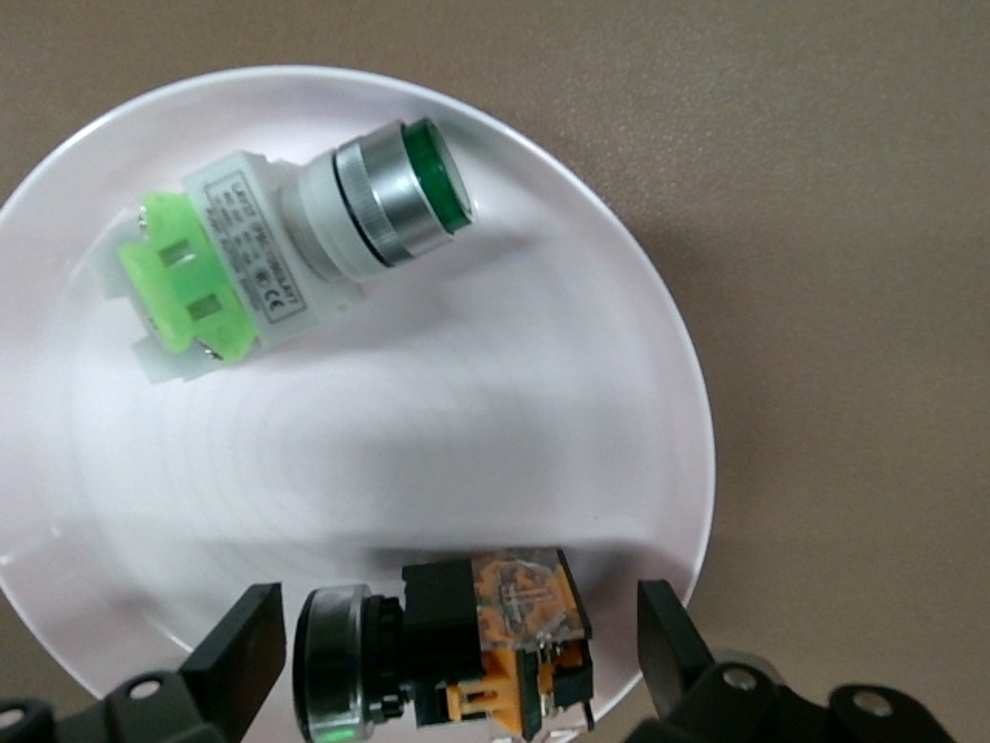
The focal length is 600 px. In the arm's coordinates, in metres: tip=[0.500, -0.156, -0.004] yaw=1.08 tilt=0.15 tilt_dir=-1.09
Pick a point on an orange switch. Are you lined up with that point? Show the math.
Orange switch: at (472, 632)
Going straight down, the gripper lands at: (459, 592)
Offset right in the image: about 0.007 m
Offset up in the image: about 0.007 m, after correcting for the viewing angle (in raw pixels, the point is below the landing spot)
Image right, in the arm's axes = (cos(yaw), sin(yaw)) = (cos(1.08), sin(1.08)) = (0.471, 0.882)
Image up, in the arm's axes = (-sin(yaw), cos(yaw)) = (-0.882, 0.471)
Move = offset right * image right + offset up * image up = 0.007 * (0.471, 0.882) + 0.007 * (-0.882, 0.471) = (-0.003, 0.009) m
Target = tip + move = (0.500, -0.156) + (-0.003, 0.009) = (0.497, -0.147) m
Distance to move = sqrt((-0.003)^2 + 0.009^2) = 0.009 m
Lined up (within 0.02 m)? 0.009 < 0.02, so yes
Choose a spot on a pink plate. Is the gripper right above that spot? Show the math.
Pink plate: at (464, 449)
Going straight down, the gripper lands at: (459, 592)
Offset right in the image: about 0.002 m
Offset up in the image: about 0.041 m
Image right, in the arm's axes = (cos(yaw), sin(yaw)) = (cos(1.08), sin(1.08)) = (0.471, 0.882)
Image up, in the arm's axes = (-sin(yaw), cos(yaw)) = (-0.882, 0.471)
Move = offset right * image right + offset up * image up = 0.002 * (0.471, 0.882) + 0.041 * (-0.882, 0.471) = (-0.035, 0.021) m
Target = tip + move = (0.500, -0.156) + (-0.035, 0.021) = (0.465, -0.135) m
Distance to move = sqrt((-0.035)^2 + 0.021^2) = 0.041 m
Lined up (within 0.02 m)? 0.041 >= 0.02, so no
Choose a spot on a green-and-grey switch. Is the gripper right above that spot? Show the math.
Green-and-grey switch: at (296, 248)
Going straight down, the gripper lands at: (459, 592)
Offset right in the image: about -0.026 m
Offset up in the image: about 0.094 m
Image right, in the arm's axes = (cos(yaw), sin(yaw)) = (cos(1.08), sin(1.08)) = (0.471, 0.882)
Image up, in the arm's axes = (-sin(yaw), cos(yaw)) = (-0.882, 0.471)
Move = offset right * image right + offset up * image up = -0.026 * (0.471, 0.882) + 0.094 * (-0.882, 0.471) = (-0.095, 0.021) m
Target = tip + move = (0.500, -0.156) + (-0.095, 0.021) = (0.405, -0.135) m
Distance to move = sqrt((-0.095)^2 + 0.021^2) = 0.097 m
Lined up (within 0.02 m)? 0.097 >= 0.02, so no
